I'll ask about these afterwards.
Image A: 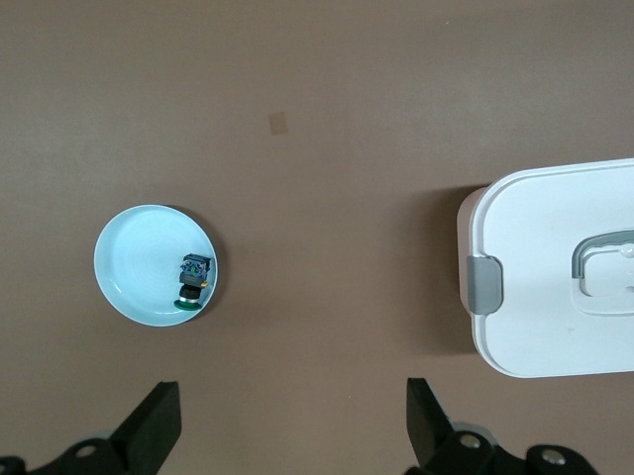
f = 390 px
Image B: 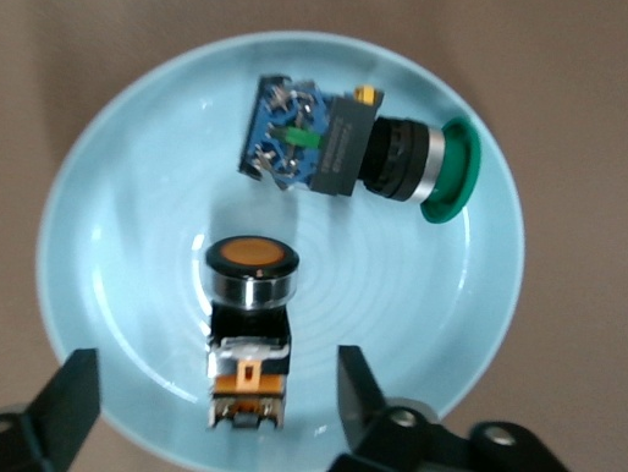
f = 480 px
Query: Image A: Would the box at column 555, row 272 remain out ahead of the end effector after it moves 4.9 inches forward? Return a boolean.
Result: true
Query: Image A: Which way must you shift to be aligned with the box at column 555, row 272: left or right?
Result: right
